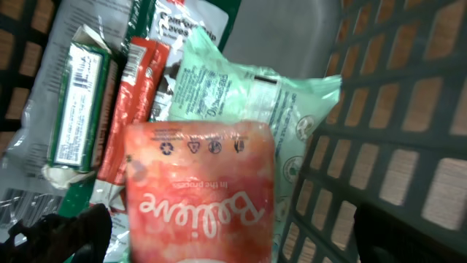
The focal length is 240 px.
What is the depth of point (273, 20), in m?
0.21
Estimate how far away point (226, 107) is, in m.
0.10
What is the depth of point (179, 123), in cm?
8.9
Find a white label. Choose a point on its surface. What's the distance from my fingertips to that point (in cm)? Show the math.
Where the fingertips would meet: at (231, 216), depth ≈ 9.5 cm
White label: at (85, 61), depth ≈ 17.0 cm
Ahead = object depth − fingertip depth = 17.0 − 9.5 = 7.5 cm
Right of the fingertips ≈ -10.7 cm
Down from the fingertips ≈ -8.5 cm
Distance = √(ahead² + right² + down²) = √(7.5² + (-10.7)² + (-8.5)²) = 15.6 cm
